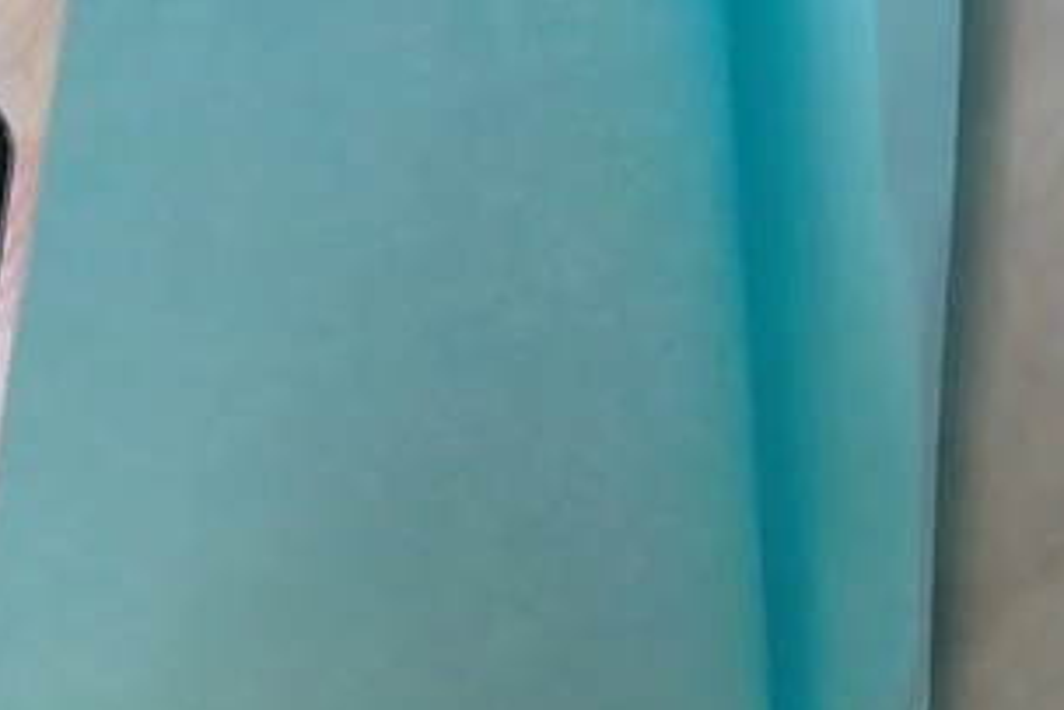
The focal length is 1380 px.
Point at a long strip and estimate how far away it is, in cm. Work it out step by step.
Position in the image: (432, 431)
Edge pixels: (1, 432), (932, 519)
Size in the image = √((932 - 1)² + (519 - 432)²) = 935 px
Physical size ≈ 5.8 cm
Depth = focal length · physical size / size in the image = 1380 · 5.8 / 935 = 8.6 cm
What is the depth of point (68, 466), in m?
0.085
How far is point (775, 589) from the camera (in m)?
0.097
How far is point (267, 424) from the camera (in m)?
0.086
